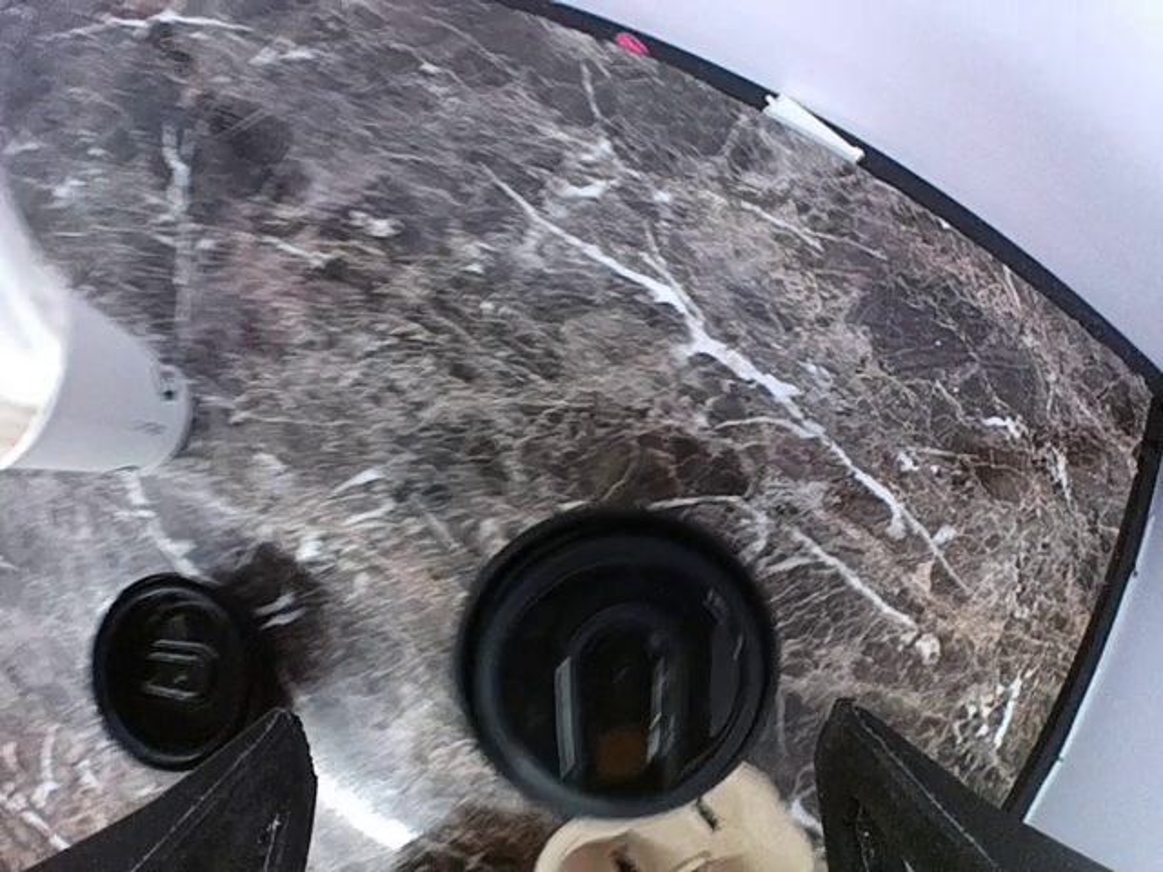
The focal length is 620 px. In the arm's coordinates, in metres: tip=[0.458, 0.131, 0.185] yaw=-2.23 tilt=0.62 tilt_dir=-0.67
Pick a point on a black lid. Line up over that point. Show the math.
Black lid: at (615, 654)
Going straight down, the gripper lands at: (566, 685)
Gap right in the image ~ 0.012 m
Gap up in the image ~ 0.008 m
Image right, in the arm's axes = (cos(yaw), sin(yaw)) = (cos(-2.23), sin(-2.23)) = (-0.612, -0.790)
Image up, in the arm's axes = (-sin(yaw), cos(yaw)) = (0.790, -0.612)
Move = gap right * image right + gap up * image up = 0.012 * (-0.612, -0.790) + 0.008 * (0.790, -0.612) = (-0.001, -0.014) m
Target = tip + move = (0.458, 0.131) + (-0.001, -0.014) = (0.457, 0.117) m
Distance to move = sqrt((-0.001)**2 + (-0.014)**2) = 0.014 m
Lined up to begin with (within 0.02 m)? 0.014 < 0.02, so yes
